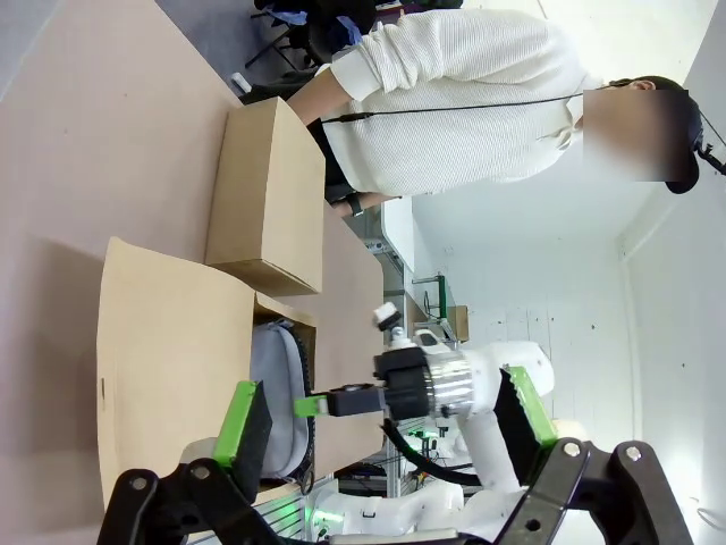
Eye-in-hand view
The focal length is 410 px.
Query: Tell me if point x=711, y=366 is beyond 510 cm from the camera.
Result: No.
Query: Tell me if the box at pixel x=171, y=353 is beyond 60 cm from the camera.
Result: No.
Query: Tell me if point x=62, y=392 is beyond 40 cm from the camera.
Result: No.
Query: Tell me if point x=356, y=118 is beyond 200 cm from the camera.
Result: No.
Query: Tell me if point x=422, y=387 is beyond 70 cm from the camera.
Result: No.
